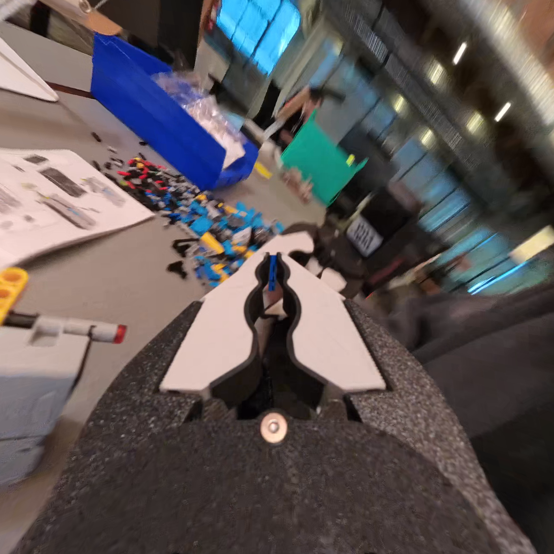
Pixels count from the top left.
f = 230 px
In this image, which is closer: the spot at 387,216 or the spot at 552,279? the spot at 387,216
In this image, which is closer: the spot at 369,270 or the spot at 15,62? the spot at 15,62
In this image, which is closer: the spot at 402,281 or the spot at 187,178? the spot at 187,178
Estimate the camera's range to the spot at 282,143. Give it in centimeters. 226.5 cm
Straight-line distance, the spot at 369,270 to the spot at 552,279? Give it in centimeters. 95.4 cm
Measure how far the spot at 15,62 and the spot at 187,178 are from each other. Give it in centimeters. 26.8 cm
